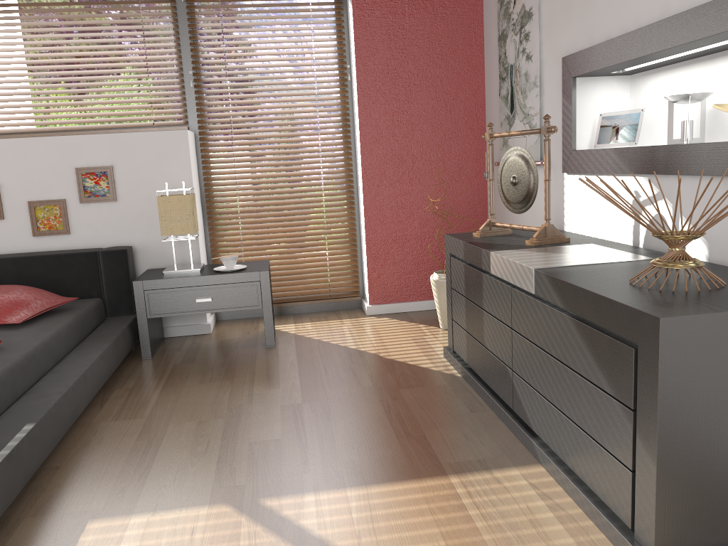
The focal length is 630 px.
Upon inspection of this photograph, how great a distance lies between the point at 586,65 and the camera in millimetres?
2610

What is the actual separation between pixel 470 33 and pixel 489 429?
2.57m

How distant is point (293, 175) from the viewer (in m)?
3.99

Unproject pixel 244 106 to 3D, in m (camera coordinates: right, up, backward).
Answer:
(-0.74, 1.03, -3.90)

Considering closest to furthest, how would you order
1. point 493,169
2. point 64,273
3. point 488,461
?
1. point 488,461
2. point 493,169
3. point 64,273

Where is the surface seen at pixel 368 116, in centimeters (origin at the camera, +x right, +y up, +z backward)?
(3, 95, -382)

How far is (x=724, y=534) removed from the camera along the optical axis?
4.68 ft

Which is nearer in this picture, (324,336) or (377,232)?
(324,336)

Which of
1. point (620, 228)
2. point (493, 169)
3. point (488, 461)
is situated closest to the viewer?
point (488, 461)

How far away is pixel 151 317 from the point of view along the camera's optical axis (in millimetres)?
3301

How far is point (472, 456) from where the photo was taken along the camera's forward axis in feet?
6.73

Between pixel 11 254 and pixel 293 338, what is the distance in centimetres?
161

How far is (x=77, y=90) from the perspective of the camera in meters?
3.74

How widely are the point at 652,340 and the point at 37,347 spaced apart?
7.45ft

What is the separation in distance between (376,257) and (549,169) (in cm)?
170

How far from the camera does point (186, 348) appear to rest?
3.51 metres

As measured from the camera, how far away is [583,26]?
265 centimetres

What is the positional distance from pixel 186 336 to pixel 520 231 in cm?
205

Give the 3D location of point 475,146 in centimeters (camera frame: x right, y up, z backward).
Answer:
(70, 79, -395)

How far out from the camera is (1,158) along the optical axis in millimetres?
3481

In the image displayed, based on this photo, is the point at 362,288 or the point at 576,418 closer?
the point at 576,418

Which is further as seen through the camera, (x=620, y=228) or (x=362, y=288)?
(x=362, y=288)

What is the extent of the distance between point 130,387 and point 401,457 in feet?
4.82
